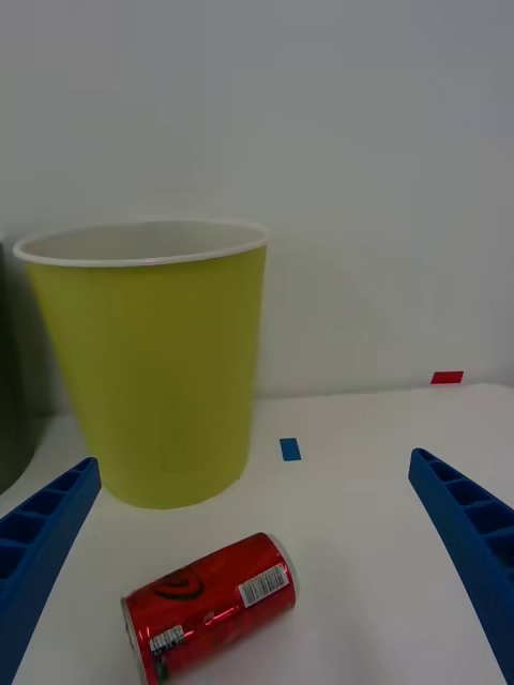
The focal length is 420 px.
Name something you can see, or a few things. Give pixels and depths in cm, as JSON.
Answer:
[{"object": "red can", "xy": [209, 609], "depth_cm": 24.5}, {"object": "light green bin", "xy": [161, 363], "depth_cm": 31.0}]

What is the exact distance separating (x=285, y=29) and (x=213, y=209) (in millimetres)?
170

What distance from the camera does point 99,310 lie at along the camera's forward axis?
285 mm

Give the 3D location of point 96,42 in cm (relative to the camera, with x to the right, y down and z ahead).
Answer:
(-13.6, -25.9, 35.7)

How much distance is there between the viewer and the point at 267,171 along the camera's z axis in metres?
0.424

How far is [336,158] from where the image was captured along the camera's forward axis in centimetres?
42.8

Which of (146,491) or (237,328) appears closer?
(237,328)

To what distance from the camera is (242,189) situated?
42.8cm

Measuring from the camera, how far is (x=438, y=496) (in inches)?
4.78

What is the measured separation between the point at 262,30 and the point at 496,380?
518 millimetres

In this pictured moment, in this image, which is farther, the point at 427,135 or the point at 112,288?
the point at 427,135

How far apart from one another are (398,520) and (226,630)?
18.5 centimetres

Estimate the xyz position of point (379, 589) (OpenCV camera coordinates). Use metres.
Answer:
(0.091, 0.181, 0.307)

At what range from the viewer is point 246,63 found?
38.0 centimetres

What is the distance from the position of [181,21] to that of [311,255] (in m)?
0.246

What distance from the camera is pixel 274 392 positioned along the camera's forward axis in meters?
0.548

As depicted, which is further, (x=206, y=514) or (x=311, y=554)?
(x=206, y=514)

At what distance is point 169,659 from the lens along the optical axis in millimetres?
231
